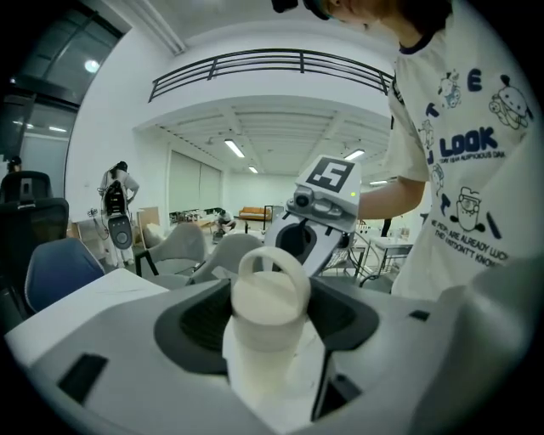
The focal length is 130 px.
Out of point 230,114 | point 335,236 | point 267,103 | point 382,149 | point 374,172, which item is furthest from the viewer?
point 374,172

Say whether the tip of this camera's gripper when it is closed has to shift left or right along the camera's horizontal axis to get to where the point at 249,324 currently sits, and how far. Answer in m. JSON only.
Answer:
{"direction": "left", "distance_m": 0.024}

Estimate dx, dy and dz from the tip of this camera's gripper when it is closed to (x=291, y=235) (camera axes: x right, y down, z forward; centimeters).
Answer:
(2.2, -2.7, 7.3)

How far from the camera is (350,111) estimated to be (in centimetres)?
131.9

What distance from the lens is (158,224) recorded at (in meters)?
2.531

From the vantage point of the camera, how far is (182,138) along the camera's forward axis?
2773mm

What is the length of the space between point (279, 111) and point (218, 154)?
3.197 m

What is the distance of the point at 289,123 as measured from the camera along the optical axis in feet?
7.413

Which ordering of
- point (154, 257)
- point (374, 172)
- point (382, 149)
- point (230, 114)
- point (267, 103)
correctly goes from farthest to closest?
point (374, 172) > point (382, 149) > point (230, 114) > point (267, 103) > point (154, 257)

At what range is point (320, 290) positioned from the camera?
8.6 cm

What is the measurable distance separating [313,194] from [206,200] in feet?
17.492

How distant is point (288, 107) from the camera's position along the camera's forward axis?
5.794 feet

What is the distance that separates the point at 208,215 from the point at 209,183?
129.7 centimetres

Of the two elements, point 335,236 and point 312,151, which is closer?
point 335,236

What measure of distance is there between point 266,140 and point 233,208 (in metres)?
3.507

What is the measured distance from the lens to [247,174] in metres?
5.667

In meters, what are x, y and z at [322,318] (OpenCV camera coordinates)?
(0.042, 0.080, 0.082)

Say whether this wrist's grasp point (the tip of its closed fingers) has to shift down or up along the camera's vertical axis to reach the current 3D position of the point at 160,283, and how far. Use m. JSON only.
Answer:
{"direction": "down", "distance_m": 0.400}

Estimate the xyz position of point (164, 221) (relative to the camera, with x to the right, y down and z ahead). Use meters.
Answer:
(-2.744, 0.103, 2.774)

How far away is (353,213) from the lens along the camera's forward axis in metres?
0.141

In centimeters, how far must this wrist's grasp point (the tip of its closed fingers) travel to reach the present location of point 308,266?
4.0

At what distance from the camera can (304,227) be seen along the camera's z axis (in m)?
0.170

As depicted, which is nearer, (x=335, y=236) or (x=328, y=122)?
(x=335, y=236)

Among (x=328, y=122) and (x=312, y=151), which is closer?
(x=328, y=122)

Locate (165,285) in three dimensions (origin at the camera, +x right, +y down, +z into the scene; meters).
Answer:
(-0.697, 0.458, 0.649)

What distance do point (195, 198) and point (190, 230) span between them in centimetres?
390.8

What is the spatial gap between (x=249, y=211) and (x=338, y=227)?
18.888ft
